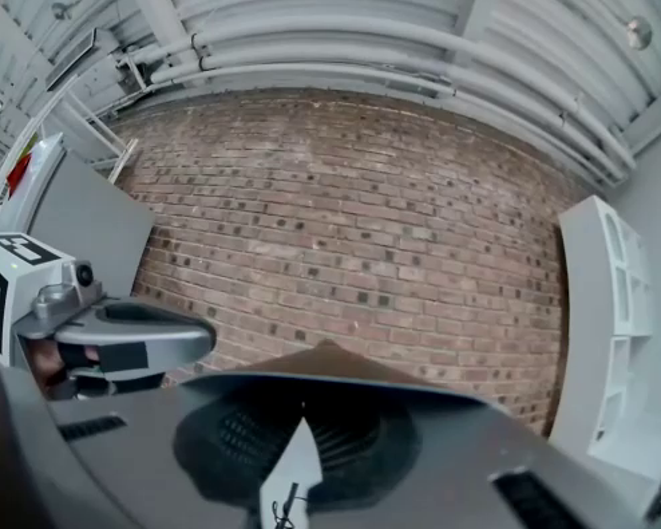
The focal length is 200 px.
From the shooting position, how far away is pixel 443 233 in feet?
2.697

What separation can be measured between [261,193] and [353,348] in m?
0.739

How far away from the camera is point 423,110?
1.018m

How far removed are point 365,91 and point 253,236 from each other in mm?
1152

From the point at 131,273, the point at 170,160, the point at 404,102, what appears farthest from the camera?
the point at 404,102

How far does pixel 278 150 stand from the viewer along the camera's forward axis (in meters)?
0.882

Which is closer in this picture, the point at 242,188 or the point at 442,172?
the point at 242,188

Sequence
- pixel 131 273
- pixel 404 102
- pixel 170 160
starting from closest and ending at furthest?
1. pixel 131 273
2. pixel 170 160
3. pixel 404 102

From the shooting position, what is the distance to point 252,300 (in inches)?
28.49

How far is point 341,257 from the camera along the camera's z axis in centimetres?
77.7

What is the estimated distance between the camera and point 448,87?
87.3 cm

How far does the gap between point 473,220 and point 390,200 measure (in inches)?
16.37

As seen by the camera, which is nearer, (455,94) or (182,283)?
(182,283)

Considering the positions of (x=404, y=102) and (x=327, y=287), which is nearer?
(x=327, y=287)

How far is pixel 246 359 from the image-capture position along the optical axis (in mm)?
674

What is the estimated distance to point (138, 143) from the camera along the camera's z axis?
0.913 metres

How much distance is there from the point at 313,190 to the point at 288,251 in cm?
29.1

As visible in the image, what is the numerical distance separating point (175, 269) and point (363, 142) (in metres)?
1.074

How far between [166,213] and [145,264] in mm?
273

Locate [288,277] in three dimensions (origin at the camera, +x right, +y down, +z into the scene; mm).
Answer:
(-159, 52, 750)

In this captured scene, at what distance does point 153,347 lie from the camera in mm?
95

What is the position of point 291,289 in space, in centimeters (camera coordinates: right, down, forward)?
(-14.6, 9.6, 74.1)

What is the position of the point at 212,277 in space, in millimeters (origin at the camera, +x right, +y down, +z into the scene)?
(-477, 59, 734)
